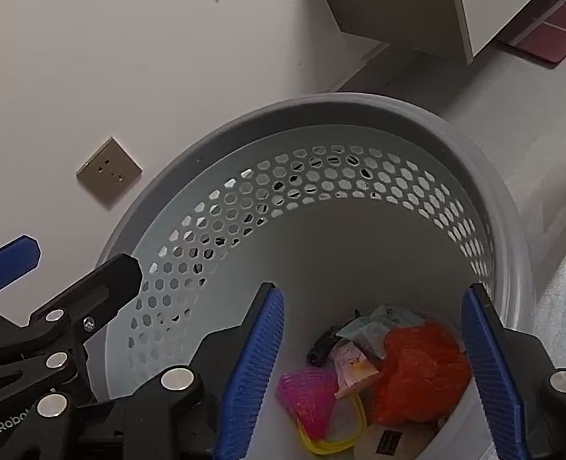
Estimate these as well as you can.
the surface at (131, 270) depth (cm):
17
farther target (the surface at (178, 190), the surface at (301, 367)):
surface at (301, 367)
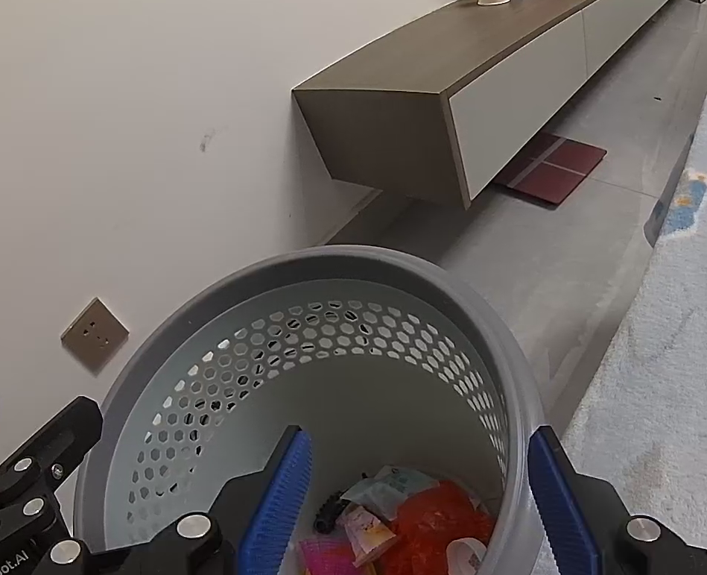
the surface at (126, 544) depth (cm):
22
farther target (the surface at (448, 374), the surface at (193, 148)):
surface at (193, 148)
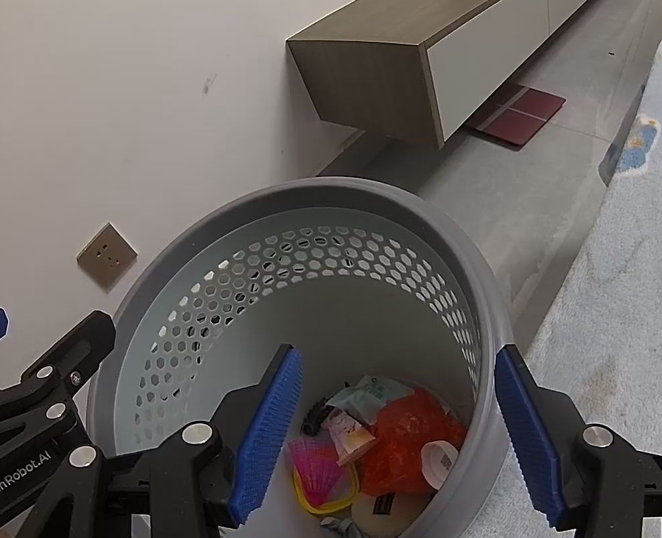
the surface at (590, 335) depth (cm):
16
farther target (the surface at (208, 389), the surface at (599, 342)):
surface at (208, 389)
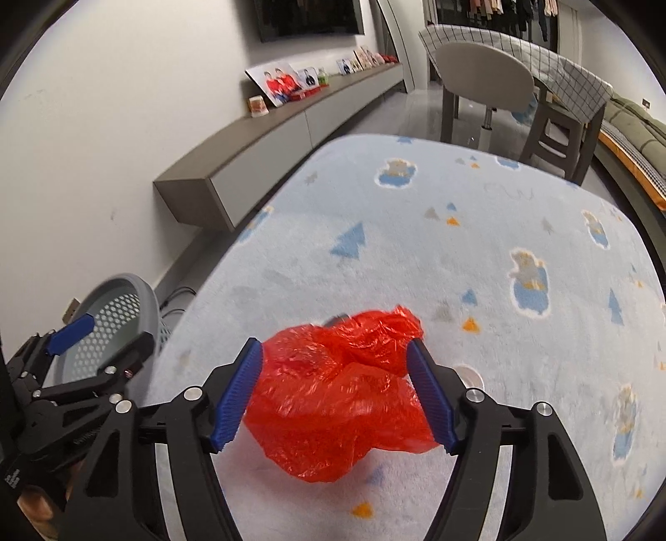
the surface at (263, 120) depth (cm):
79
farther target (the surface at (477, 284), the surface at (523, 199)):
surface at (523, 199)
